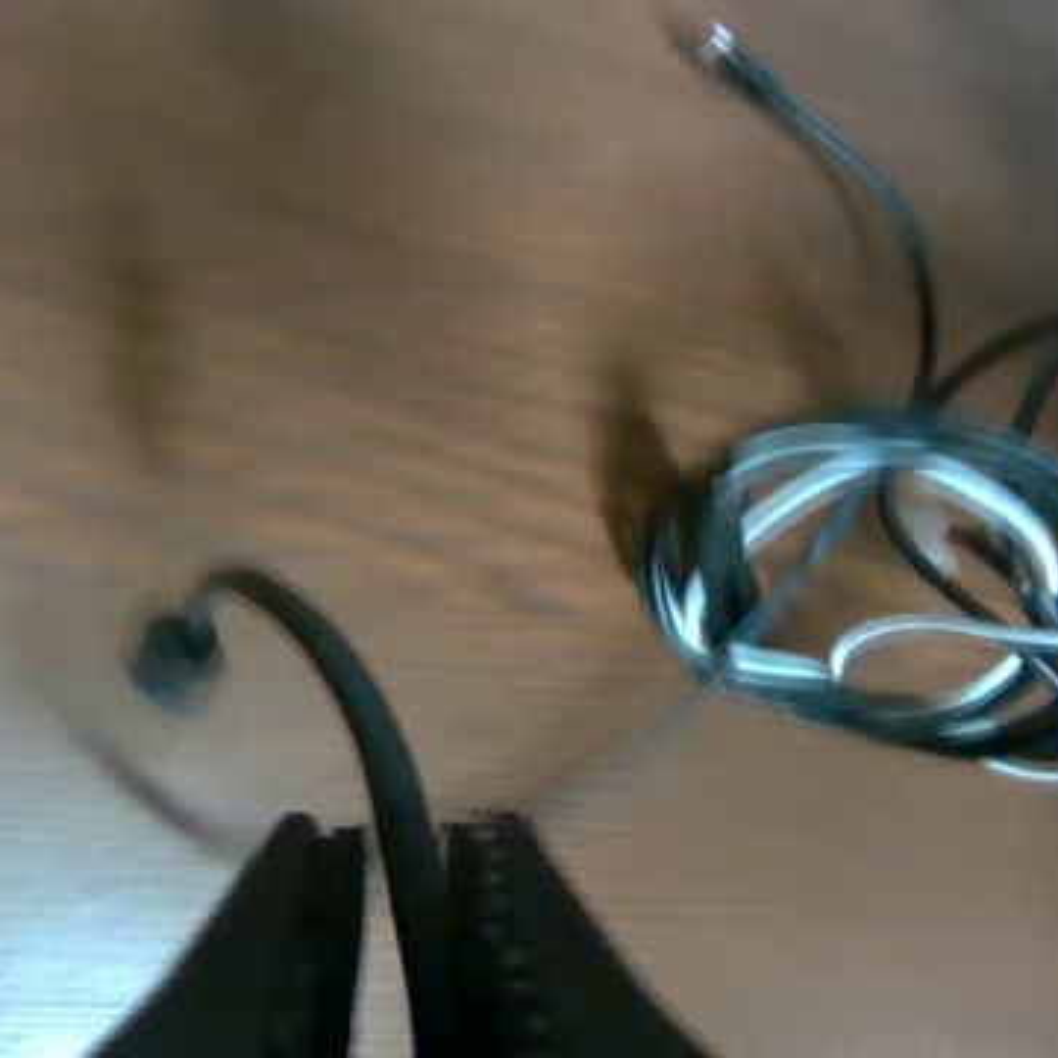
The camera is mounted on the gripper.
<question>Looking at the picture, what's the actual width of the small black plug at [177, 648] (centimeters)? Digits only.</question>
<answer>2</answer>
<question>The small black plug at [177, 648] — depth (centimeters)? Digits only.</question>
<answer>25</answer>
